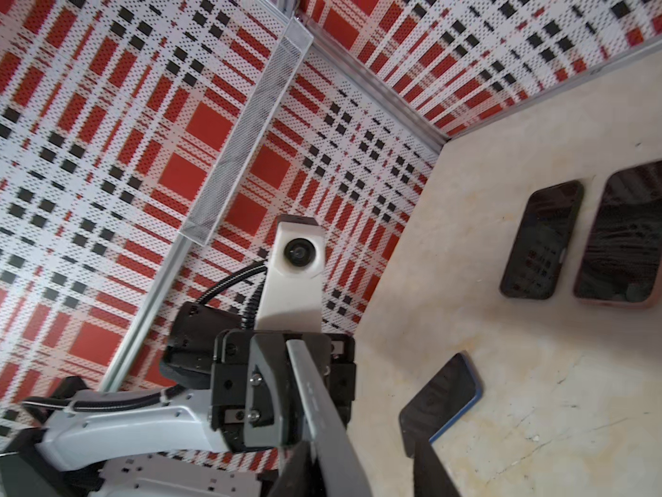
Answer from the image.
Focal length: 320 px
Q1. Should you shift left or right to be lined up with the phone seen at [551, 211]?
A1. right

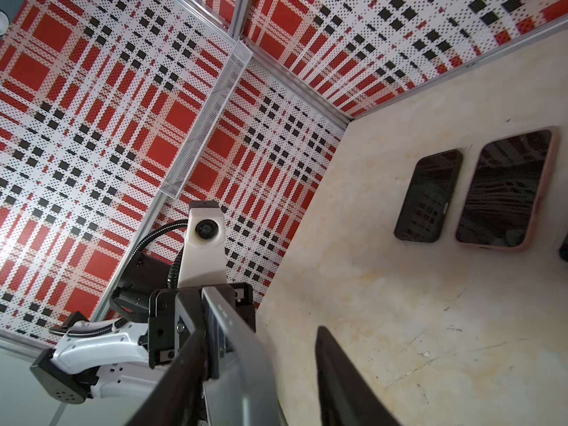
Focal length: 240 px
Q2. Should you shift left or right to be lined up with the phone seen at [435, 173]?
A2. right

